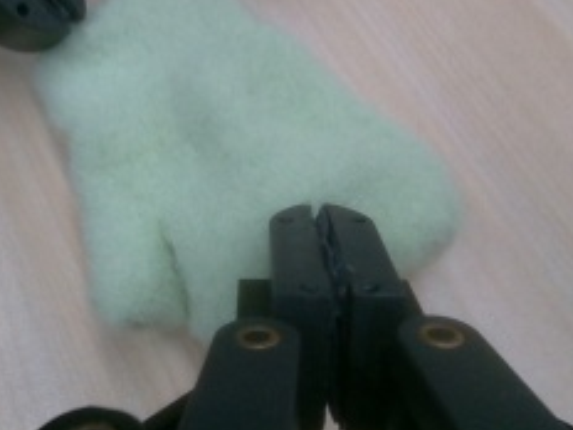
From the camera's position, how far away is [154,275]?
112 millimetres

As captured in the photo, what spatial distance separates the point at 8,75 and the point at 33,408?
0.096m

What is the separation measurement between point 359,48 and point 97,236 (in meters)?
0.093

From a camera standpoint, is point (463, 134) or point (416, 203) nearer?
point (416, 203)

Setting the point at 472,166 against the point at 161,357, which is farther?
the point at 472,166

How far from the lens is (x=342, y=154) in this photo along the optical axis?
12.6cm

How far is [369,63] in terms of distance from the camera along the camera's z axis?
16.0 cm

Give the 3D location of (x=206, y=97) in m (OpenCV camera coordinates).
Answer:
(-0.021, -0.030, 0.138)

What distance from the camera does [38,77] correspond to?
15.5 cm

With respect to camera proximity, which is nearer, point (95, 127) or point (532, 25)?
point (95, 127)

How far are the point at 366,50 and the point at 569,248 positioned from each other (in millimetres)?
79

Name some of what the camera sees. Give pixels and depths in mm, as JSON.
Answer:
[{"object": "mitten", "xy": [238, 151], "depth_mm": 125}]

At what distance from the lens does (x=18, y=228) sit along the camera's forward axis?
5.49 inches

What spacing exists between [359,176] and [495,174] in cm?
4.7

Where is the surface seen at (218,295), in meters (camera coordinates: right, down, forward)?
(-0.014, 0.016, 0.108)

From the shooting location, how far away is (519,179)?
0.484 ft

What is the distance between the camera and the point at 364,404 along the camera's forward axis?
7.7 cm

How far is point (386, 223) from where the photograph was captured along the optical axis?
0.120 metres
